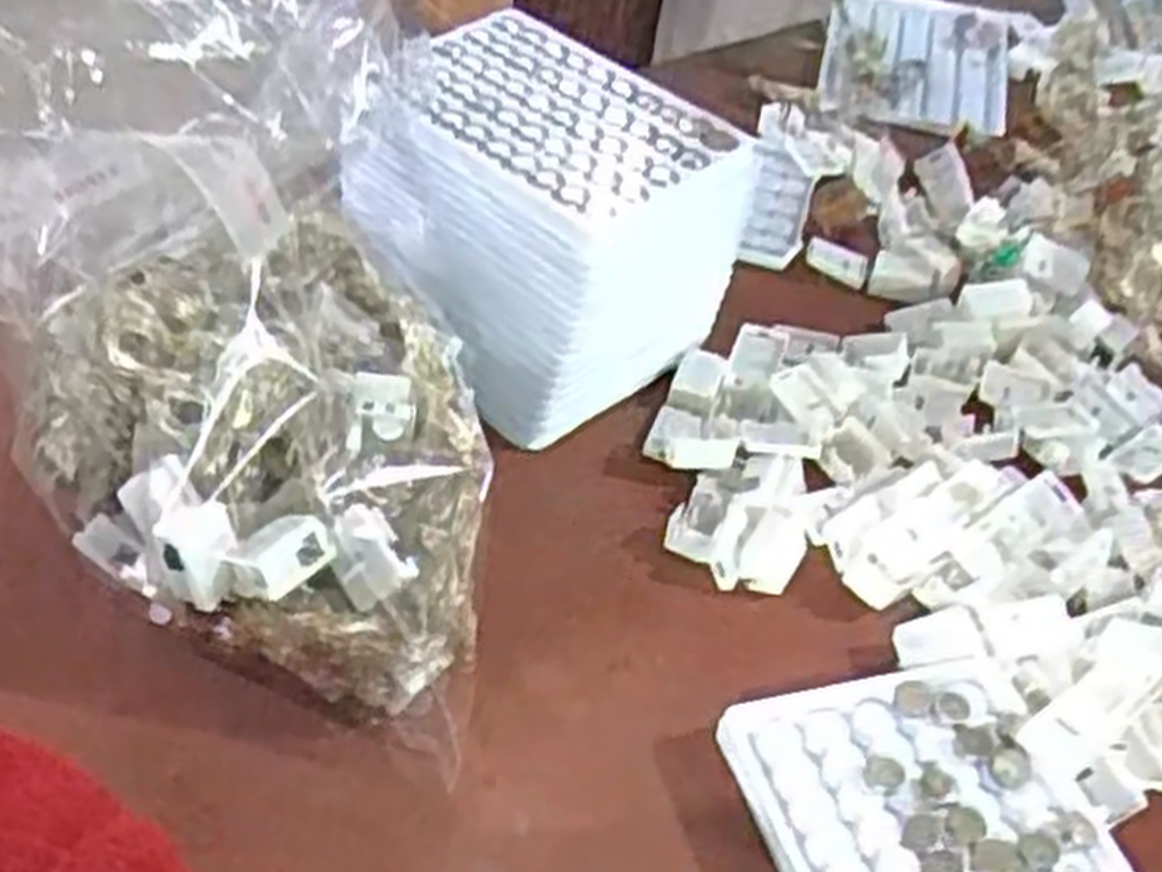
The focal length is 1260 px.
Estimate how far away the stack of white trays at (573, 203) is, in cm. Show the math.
Edges: (355, 136), (709, 333)
True size: about 15.3 cm
Apparent size = sqrt((709 - 355)^2 + (333 - 136)^2) = 405 px
Depth = focal length * true size / apparent size = 1260 * 15.3 / 405 = 47.6 cm
